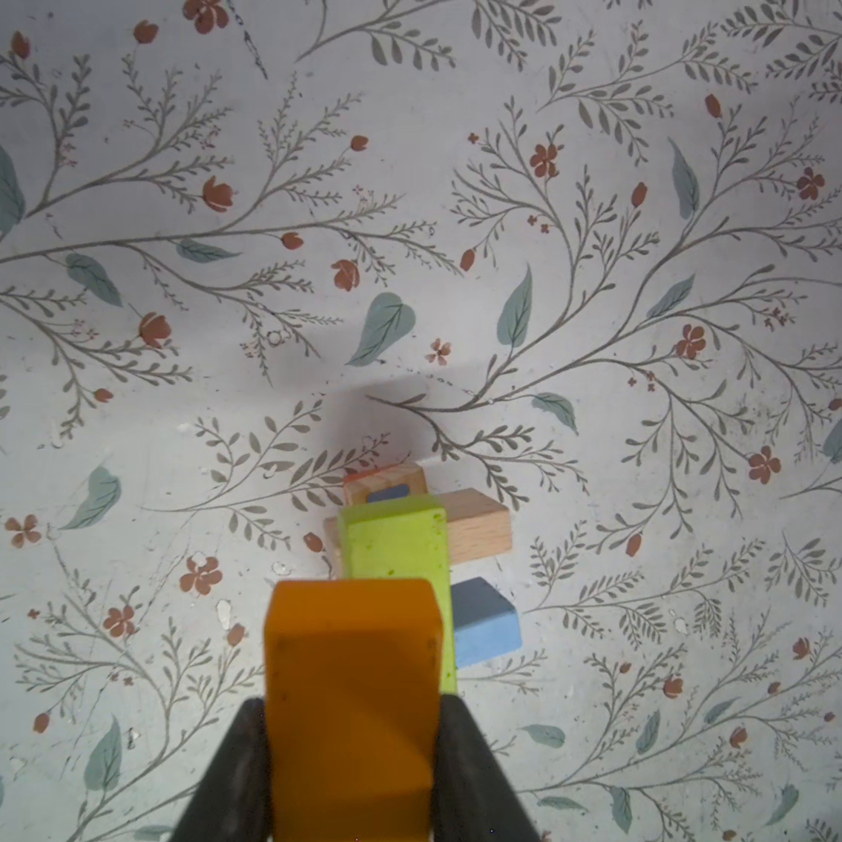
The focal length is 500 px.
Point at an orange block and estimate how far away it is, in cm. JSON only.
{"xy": [350, 635], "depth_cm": 7.8}
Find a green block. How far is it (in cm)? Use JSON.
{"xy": [390, 533], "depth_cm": 14.1}
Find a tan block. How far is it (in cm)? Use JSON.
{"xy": [479, 521], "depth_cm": 16.3}
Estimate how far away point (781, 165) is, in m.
0.233
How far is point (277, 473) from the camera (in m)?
0.208
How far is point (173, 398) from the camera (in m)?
0.197
